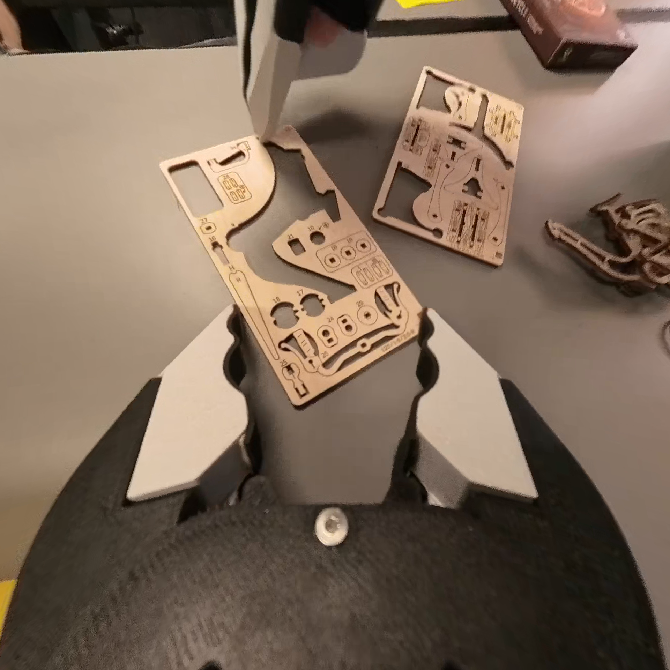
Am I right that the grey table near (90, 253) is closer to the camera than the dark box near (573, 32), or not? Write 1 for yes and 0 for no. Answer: 1
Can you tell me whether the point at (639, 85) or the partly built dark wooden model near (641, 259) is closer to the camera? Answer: partly built dark wooden model near (641, 259)
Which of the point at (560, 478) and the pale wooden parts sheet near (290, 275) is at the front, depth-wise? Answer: point at (560, 478)
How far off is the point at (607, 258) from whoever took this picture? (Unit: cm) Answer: 17.9
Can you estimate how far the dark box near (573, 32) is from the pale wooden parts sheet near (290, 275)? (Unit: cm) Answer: 33.9
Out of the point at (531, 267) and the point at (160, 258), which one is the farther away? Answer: point at (531, 267)
